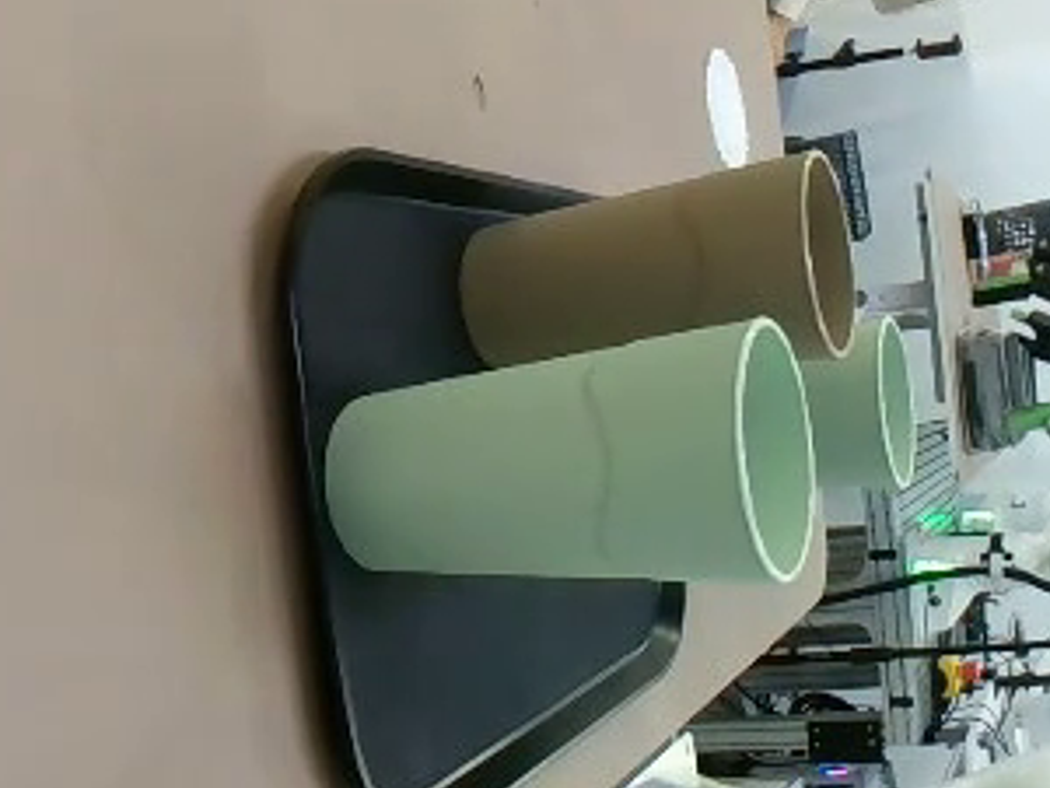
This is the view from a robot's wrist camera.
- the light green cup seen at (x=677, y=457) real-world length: 0.172 m
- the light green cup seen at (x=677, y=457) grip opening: 0.071 m
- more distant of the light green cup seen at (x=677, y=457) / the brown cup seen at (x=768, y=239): the brown cup
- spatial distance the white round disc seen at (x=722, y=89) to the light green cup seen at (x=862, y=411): 0.447 m
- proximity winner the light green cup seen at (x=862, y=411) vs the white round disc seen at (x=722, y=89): the light green cup
